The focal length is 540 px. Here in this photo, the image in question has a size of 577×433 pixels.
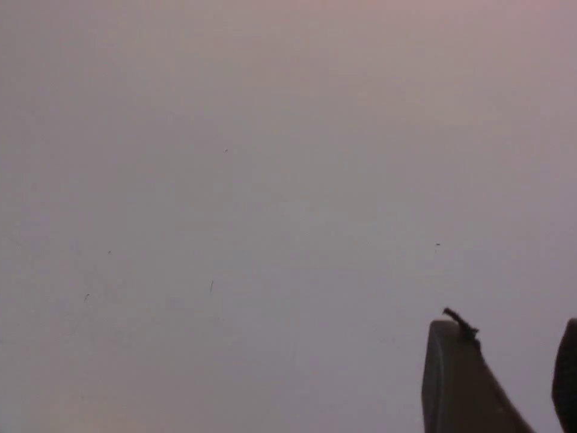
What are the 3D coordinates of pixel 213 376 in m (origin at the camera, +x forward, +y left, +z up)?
(0.470, 0.065, -0.138)

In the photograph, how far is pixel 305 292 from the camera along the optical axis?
1.439ft

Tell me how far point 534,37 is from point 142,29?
0.890ft

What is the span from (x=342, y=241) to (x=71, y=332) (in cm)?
24.4

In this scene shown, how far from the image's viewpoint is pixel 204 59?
1.282 ft

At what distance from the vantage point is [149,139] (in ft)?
1.350

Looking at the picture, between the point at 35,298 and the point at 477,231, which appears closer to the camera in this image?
the point at 477,231

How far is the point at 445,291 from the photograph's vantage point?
429 mm

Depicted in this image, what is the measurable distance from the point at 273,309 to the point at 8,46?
10.94 inches

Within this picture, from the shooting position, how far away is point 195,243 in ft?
1.423

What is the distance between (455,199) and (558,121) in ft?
0.293

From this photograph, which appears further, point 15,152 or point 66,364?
point 66,364

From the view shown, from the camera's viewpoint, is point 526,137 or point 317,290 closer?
point 526,137

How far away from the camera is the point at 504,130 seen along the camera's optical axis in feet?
1.276

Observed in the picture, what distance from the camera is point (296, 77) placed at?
389 millimetres

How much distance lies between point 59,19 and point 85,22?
18 mm

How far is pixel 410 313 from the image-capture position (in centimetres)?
43.7

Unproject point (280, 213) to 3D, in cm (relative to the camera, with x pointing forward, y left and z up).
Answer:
(42.0, 0.6, 0.3)

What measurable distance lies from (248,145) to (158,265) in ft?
0.409

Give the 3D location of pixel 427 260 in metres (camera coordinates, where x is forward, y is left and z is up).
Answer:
(0.422, -0.109, -0.035)

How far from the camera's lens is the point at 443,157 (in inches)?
15.66
